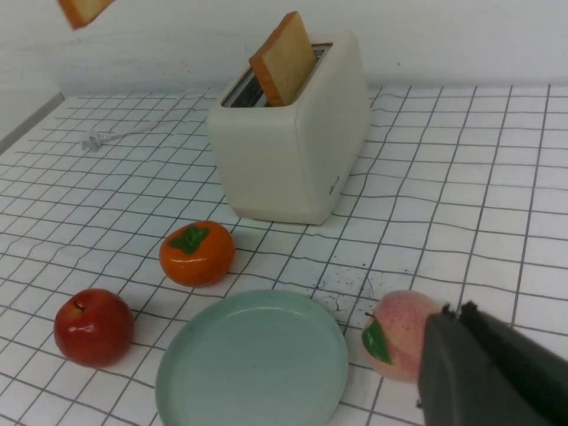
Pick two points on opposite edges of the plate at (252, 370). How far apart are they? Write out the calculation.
Actual size ~ 18.4 cm
Opposite edges: (162, 358), (347, 358)
Apparent size = 347 - 162 = 185 px
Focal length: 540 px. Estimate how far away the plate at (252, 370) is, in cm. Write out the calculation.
Depth = focal length * actual size / apparent size = 540 * 18.4 / 185 = 53.7 cm
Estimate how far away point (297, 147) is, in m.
0.561
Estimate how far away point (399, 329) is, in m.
0.433
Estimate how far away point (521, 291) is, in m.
0.508
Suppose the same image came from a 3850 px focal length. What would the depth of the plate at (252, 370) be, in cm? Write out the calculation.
Depth = focal length * actual size / apparent size = 3850 * 18.4 / 185 = 382.9 cm
